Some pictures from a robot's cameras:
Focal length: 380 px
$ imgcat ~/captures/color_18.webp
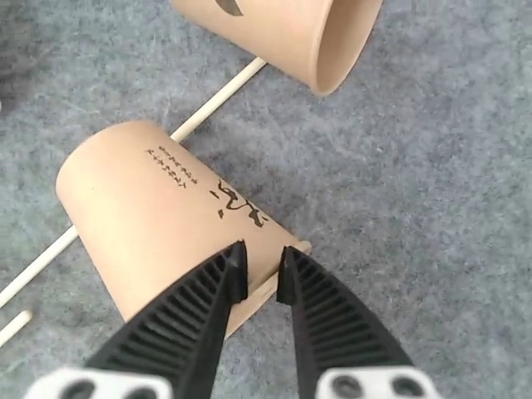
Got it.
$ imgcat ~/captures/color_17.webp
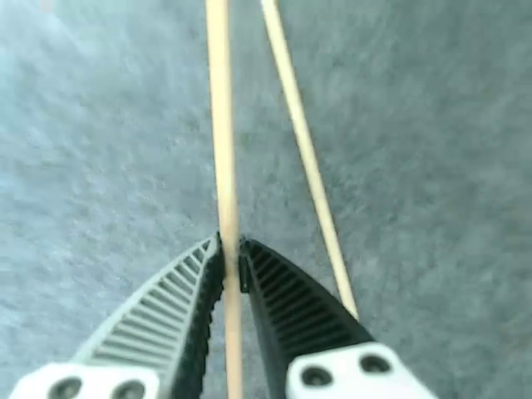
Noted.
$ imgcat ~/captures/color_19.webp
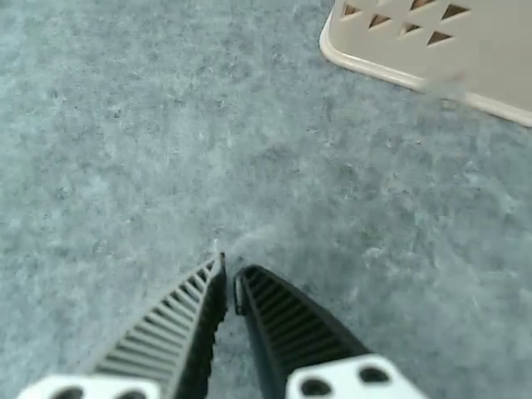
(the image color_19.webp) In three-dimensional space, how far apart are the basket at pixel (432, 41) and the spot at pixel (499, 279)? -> The basket at pixel (432, 41) and the spot at pixel (499, 279) are 11.0 centimeters apart.
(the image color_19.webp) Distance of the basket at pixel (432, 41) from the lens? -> From the lens, the basket at pixel (432, 41) is about 17.6 centimeters away.
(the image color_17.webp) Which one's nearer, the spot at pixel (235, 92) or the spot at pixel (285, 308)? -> When the spot at pixel (235, 92) and the spot at pixel (285, 308) are compared by distance to the camera, the closer is the spot at pixel (285, 308).
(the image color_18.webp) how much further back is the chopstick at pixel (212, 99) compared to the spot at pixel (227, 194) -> From the viewpoint, the chopstick at pixel (212, 99) is farther than the spot at pixel (227, 194) by approximately 4.0 centimeters.
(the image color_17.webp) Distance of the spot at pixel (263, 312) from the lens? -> Looking through the camera, the spot at pixel (263, 312) is about 9.6 centimeters away.
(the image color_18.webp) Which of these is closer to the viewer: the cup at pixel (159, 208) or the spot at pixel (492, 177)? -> Of the cup at pixel (159, 208) and the spot at pixel (492, 177), the shallower in depth is the cup at pixel (159, 208).
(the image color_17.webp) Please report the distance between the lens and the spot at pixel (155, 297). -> The spot at pixel (155, 297) appears at a camera distance of 9.9 centimeters.
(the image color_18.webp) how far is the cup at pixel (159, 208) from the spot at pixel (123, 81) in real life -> The vector from the spot at pixel (123, 81) to the cup at pixel (159, 208) has a length of 9.2 centimeters.
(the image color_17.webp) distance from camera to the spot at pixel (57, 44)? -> The camera is separated from the spot at pixel (57, 44) by 16.5 centimeters.
